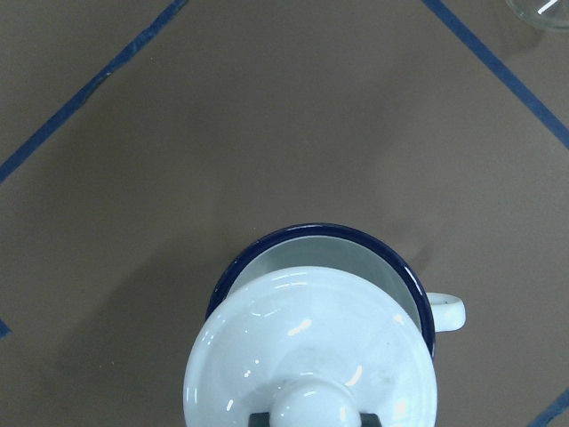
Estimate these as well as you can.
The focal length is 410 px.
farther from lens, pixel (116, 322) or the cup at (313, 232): pixel (116, 322)
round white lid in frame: Yes.
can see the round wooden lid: No.
